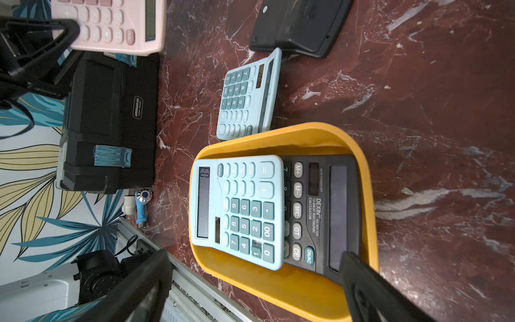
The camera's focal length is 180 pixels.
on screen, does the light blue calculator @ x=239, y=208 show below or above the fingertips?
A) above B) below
A
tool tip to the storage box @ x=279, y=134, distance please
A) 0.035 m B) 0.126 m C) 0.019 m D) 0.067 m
B
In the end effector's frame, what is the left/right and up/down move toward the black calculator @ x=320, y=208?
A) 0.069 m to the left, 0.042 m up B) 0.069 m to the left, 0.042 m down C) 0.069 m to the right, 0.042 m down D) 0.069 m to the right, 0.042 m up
C
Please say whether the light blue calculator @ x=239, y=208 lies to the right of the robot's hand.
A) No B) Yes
A
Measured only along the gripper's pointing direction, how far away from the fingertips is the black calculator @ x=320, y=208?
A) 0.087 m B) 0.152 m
A
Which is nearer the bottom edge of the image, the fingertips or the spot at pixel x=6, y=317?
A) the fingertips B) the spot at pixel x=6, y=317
B
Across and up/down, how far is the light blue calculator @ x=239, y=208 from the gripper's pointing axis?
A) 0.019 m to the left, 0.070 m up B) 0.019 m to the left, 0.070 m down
B
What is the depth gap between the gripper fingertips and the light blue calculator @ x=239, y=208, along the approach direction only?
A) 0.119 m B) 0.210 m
A
